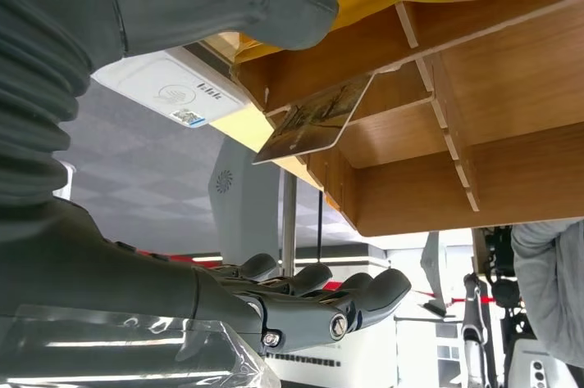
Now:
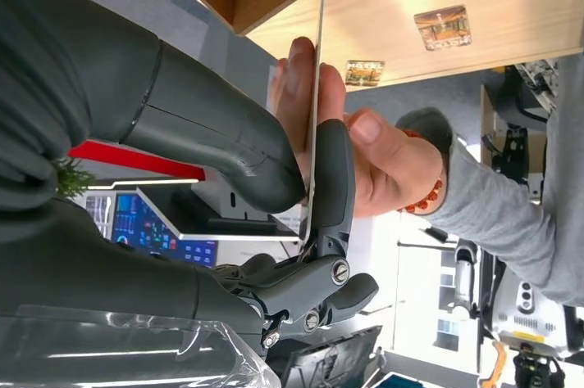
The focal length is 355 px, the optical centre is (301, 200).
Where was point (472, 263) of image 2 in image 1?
[479, 343]
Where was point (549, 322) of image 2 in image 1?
out of view
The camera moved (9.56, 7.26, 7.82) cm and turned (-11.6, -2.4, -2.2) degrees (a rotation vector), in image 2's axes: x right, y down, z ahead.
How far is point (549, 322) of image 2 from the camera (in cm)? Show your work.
In image 1: out of view, so can't triangulate
Depth by eye ≈ 146.7 cm
